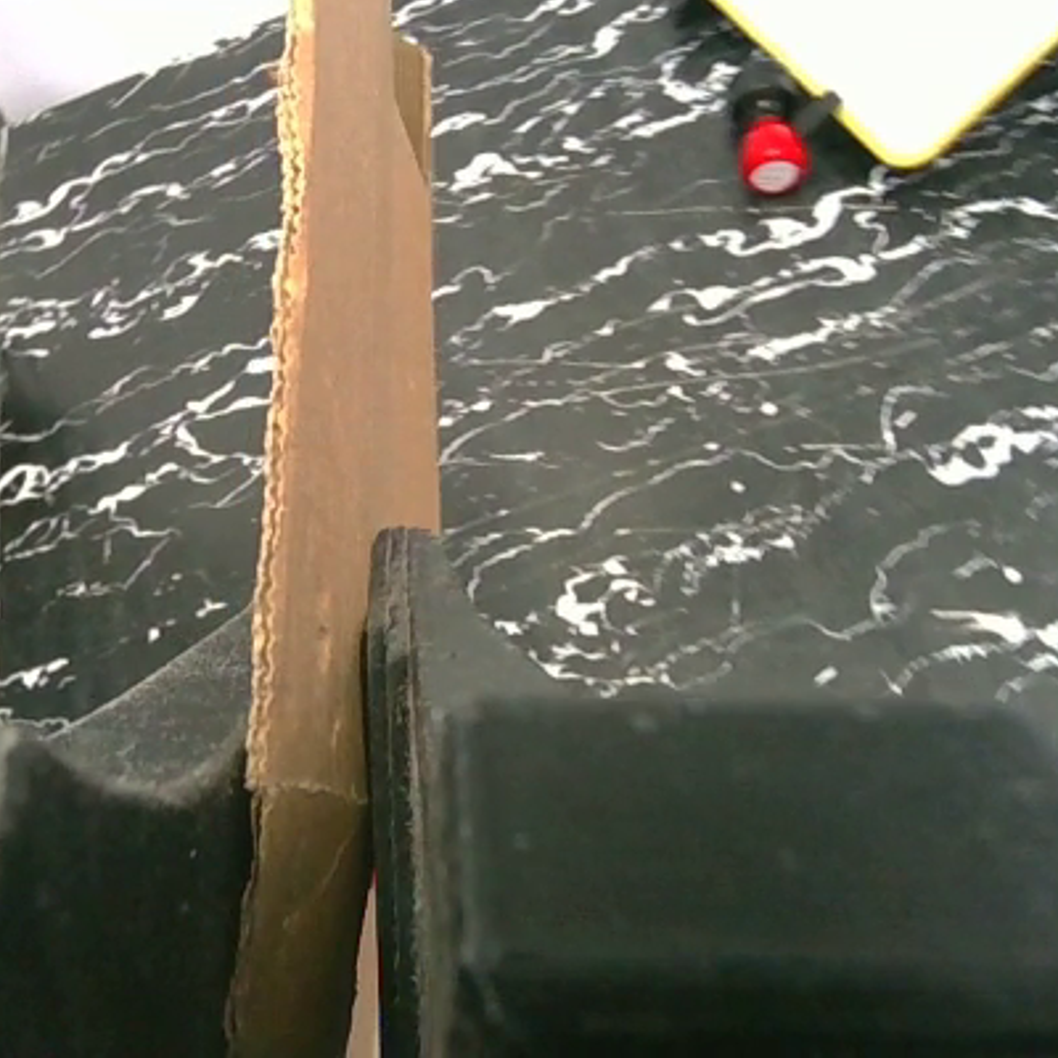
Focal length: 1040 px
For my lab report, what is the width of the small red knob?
The small red knob measures 0.038 meters across.

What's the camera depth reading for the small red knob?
The photo places the small red knob at a depth of 0.589 meters.

